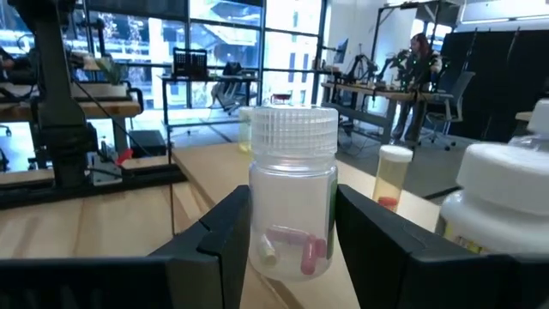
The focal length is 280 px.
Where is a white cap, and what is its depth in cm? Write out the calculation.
Pixel: (294, 130)
Opposite edges: (251, 131), (336, 131)
Apparent size = 336 − 251 = 85 px
Real size ≈ 2.9 cm
Distance = focal length × real size ÷ apparent size = 280 × 2.9 ÷ 85 = 9.6 cm
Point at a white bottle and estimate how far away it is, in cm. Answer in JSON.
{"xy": [494, 213], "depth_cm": 11.3}
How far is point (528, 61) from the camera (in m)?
3.395
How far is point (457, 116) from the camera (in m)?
3.587
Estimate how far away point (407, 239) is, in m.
0.066
